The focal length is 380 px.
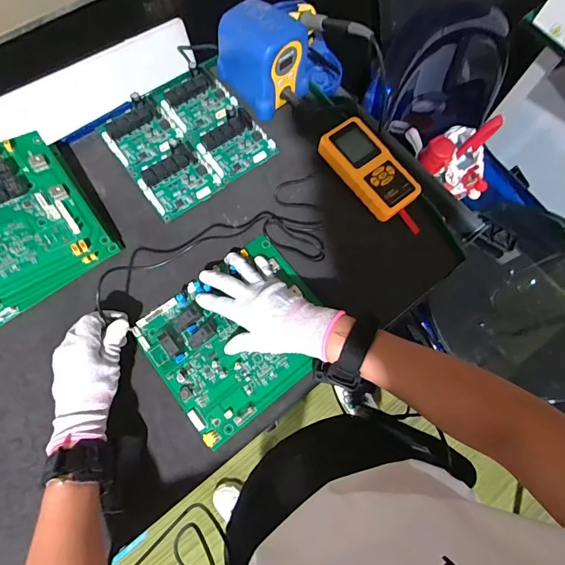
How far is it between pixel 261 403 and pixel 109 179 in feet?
1.169

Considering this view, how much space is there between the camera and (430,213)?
0.503 meters

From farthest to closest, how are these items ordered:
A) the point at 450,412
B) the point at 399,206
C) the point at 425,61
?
the point at 425,61 → the point at 399,206 → the point at 450,412

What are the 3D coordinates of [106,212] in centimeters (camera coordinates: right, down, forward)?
(-23.0, -9.2, 50.0)

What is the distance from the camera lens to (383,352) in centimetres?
35.9

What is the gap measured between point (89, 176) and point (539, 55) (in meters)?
0.962

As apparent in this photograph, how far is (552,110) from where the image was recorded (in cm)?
95.5

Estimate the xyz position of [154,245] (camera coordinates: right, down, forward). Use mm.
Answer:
(-165, -48, 491)

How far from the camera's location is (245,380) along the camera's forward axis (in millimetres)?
441

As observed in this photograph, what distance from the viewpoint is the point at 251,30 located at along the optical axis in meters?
0.471

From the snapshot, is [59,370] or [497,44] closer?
[59,370]

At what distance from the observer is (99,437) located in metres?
0.357

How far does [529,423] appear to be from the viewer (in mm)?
303

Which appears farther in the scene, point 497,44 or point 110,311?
point 497,44

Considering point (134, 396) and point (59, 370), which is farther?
point (134, 396)

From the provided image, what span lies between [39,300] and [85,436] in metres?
0.196

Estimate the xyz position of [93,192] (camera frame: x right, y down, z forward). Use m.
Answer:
(-0.252, -0.120, 0.508)

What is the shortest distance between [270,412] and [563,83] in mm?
975

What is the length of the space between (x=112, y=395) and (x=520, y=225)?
3.748 ft

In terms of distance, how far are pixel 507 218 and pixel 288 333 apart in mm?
1014

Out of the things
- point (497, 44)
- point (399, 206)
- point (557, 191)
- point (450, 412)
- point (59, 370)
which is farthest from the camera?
point (557, 191)

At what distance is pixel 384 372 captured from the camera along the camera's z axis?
358 mm

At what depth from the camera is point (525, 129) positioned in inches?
41.67
